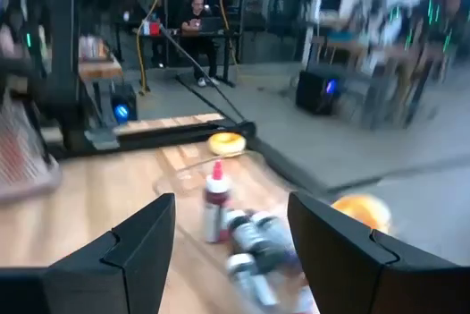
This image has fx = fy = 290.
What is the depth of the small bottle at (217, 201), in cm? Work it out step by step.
Real span ~ 2.9 cm
Endpoints: (205, 201), (227, 202)
Apparent span = sqrt((227 - 205)**2 + (202 - 201)**2) = 22 px
Depth = focal length * real span / apparent span = 290 * 2.9 / 22 = 38.2 cm
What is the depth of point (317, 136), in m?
3.056
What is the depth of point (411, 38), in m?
3.058
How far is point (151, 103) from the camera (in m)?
3.676
